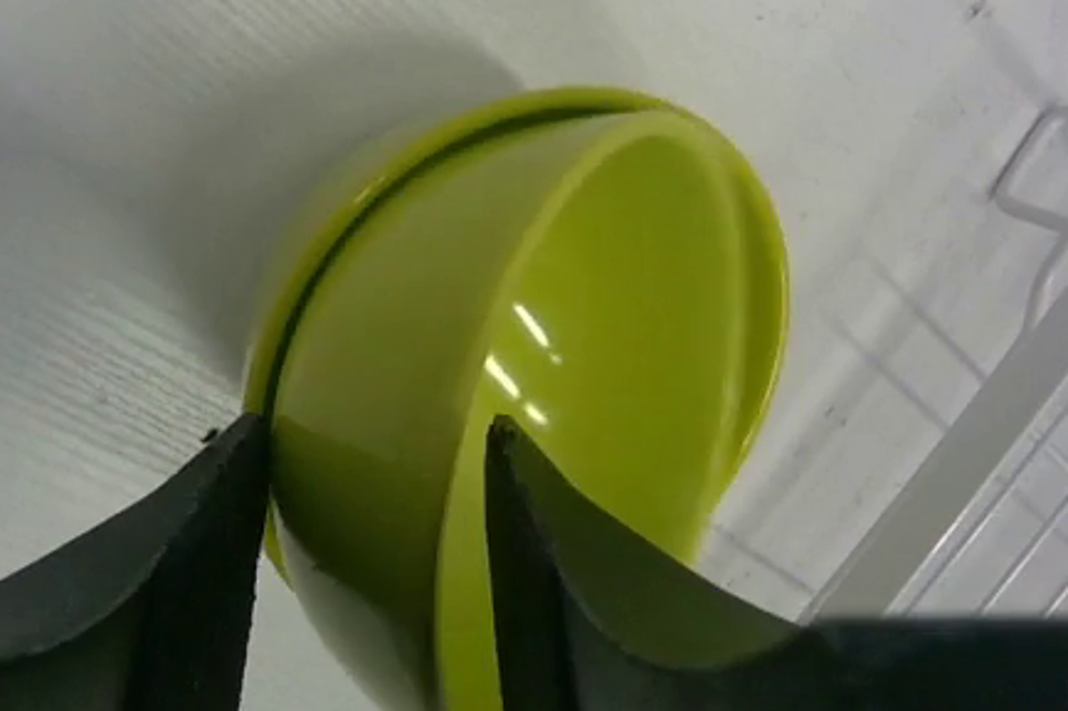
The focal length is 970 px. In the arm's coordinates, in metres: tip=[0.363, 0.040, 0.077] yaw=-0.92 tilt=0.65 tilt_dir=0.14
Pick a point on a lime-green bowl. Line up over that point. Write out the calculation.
Lime-green bowl: pixel (561, 265)
Where the gripper would land: (367, 482)
Offset right in the image ~ 0.055 m
Offset up in the image ~ 0.021 m
Image right, in the arm's axes = (cos(yaw), sin(yaw)) = (cos(-0.92), sin(-0.92)) = (0.606, -0.796)
Image up, in the arm's axes = (-sin(yaw), cos(yaw)) = (0.796, 0.606)
Move = offset right * image right + offset up * image up = 0.055 * (0.606, -0.796) + 0.021 * (0.796, 0.606) = (0.050, -0.031) m
Goal = tip + move = (0.363, 0.040) + (0.050, -0.031) = (0.413, 0.009) m
Distance to move = sqrt(0.050**2 + (-0.031)**2) = 0.059 m
Lined up to begin with (within 0.02 m)? 0.059 >= 0.02, so no
